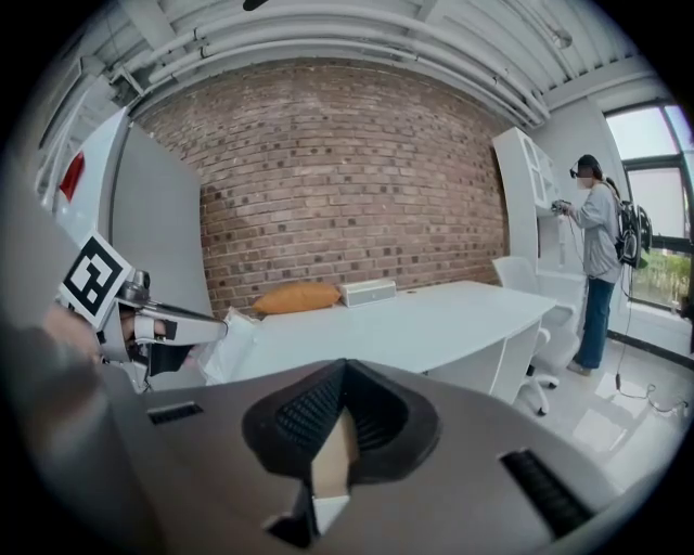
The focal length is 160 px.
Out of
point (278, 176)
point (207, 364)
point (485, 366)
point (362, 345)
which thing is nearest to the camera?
point (207, 364)

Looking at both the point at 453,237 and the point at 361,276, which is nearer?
the point at 361,276

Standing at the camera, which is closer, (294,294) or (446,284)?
(294,294)

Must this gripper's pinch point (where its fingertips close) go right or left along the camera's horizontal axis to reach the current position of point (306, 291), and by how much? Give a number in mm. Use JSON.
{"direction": "left", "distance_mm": 173}

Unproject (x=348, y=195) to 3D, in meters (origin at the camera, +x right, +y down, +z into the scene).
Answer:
(-0.001, -0.446, 0.808)

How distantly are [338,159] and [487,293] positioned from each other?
3.405ft

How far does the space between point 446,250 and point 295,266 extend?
0.922 m

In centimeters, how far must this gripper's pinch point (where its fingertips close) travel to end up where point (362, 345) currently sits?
32.4

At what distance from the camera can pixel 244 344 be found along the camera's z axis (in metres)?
0.180

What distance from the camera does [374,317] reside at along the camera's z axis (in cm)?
58.8

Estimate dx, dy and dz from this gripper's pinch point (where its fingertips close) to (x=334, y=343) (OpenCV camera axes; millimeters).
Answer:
(-32, 119, 325)

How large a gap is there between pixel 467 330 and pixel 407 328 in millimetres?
179

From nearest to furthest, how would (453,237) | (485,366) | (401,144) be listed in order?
(485,366) → (401,144) → (453,237)

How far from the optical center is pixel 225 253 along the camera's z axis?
2.410 ft

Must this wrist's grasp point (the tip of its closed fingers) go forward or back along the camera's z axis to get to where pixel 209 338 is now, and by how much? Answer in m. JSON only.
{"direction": "forward", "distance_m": 0.042}

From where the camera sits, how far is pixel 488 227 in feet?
3.348

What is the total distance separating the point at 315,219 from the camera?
31.34 inches

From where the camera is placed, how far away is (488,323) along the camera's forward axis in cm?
40.6

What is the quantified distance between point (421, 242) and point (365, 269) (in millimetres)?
382

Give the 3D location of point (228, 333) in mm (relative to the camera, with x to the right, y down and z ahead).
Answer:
(-153, 68, 176)

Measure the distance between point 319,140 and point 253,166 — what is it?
1.260ft

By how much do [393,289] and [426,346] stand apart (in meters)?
0.409

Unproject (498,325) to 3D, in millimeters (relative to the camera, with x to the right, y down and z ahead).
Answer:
(448, 137, 383)

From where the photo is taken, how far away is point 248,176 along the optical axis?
2.294 feet

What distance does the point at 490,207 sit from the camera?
1005 mm

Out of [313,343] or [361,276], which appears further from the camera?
[361,276]

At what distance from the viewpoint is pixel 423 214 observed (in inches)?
35.45
